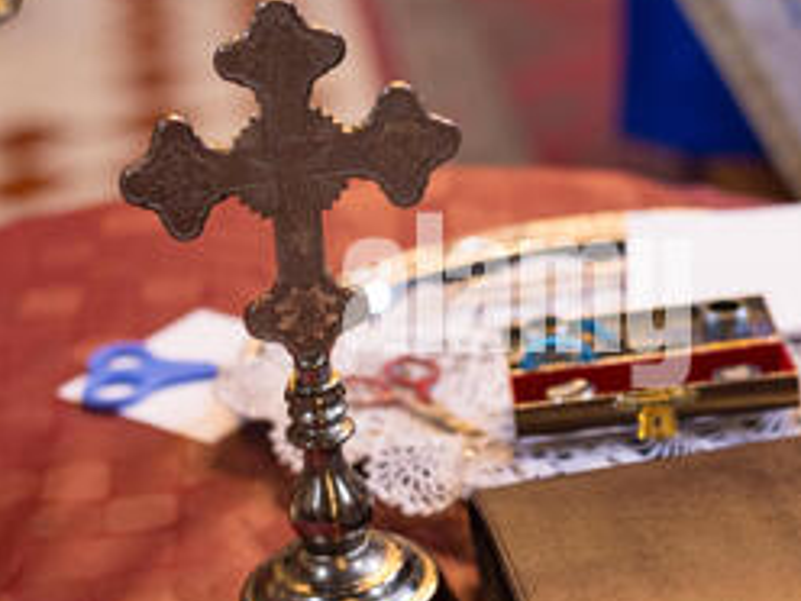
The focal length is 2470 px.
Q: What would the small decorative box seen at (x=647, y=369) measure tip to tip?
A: 12.1 centimetres.
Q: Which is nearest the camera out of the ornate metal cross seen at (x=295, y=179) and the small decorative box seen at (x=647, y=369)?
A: The ornate metal cross.
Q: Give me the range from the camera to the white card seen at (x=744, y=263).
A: 118.7 centimetres.
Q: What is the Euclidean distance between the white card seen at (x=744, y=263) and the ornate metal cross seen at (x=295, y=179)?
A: 33.1 centimetres.
